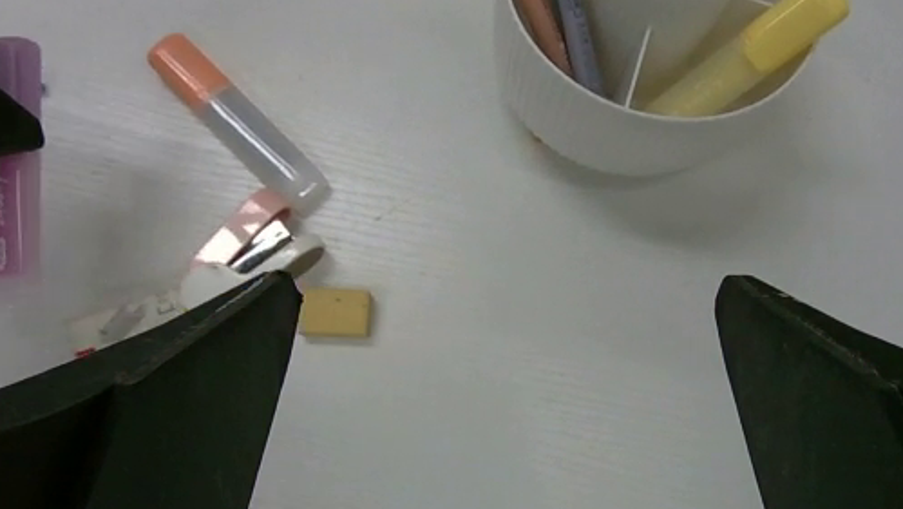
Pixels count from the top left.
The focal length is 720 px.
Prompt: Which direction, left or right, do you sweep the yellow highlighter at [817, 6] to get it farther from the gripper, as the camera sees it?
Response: right

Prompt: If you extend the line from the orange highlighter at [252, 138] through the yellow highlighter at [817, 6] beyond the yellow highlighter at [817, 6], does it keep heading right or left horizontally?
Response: right

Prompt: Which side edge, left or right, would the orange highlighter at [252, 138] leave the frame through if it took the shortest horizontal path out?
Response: left

